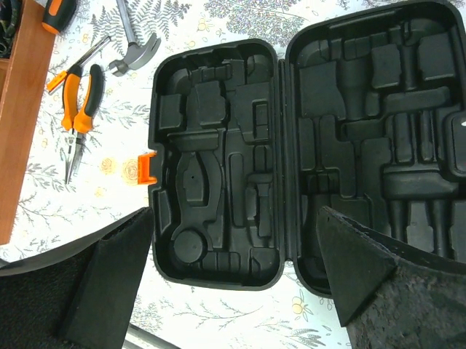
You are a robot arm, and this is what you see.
**Question:** Where would you grab the black tool case at pixel (348, 126), its left or right side, to pull it in toward the middle of the image?
**Answer:** Left.

**Question:** If the image were mirrored left to right before planning, on which side, right or left, would the black tool case at pixel (348, 126) appear?
**Answer:** Left.

